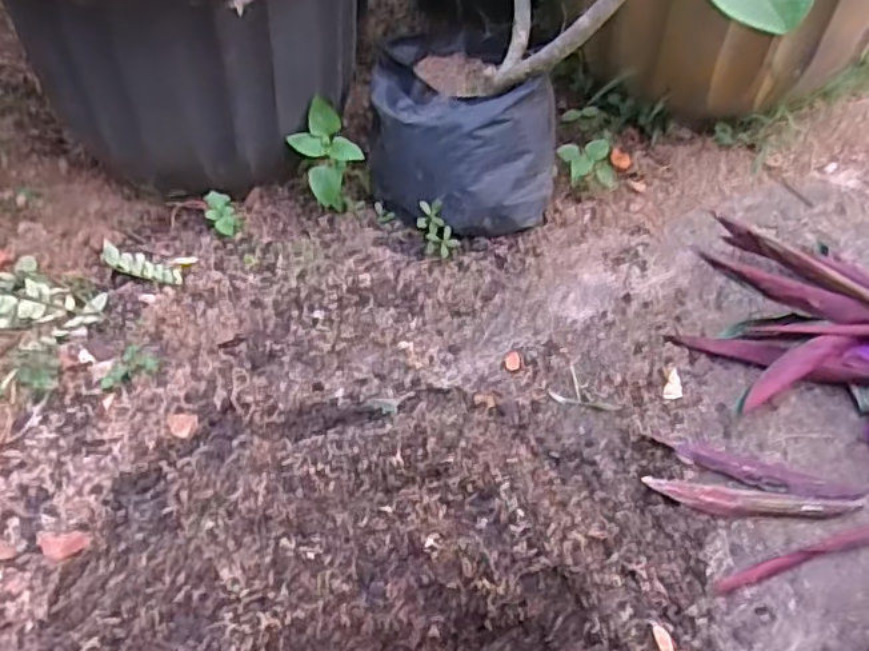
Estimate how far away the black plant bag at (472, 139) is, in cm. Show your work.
Edge pixels: (462, 34), (461, 235)
Actual span: about 25.0 cm
Span in the image = sqrt((462 - 461)^2 + (235 - 34)^2) = 201 px
Focal length: about 790 px
Depth = focal length * actual span / span in the image = 790 * 25.0 / 201 = 98.3 cm
